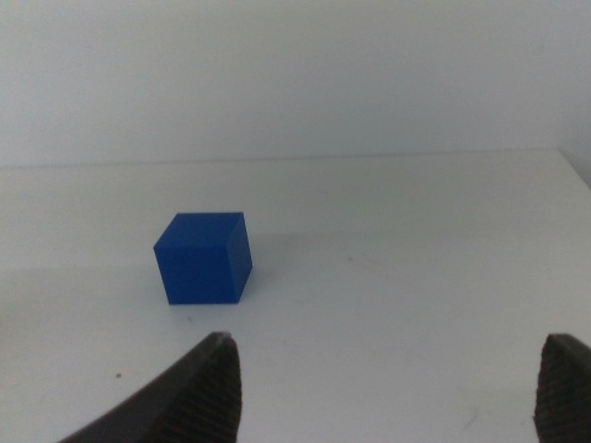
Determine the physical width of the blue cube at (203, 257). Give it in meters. roughly 0.071 meters
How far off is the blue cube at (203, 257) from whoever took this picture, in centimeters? roughly 39.1 centimeters
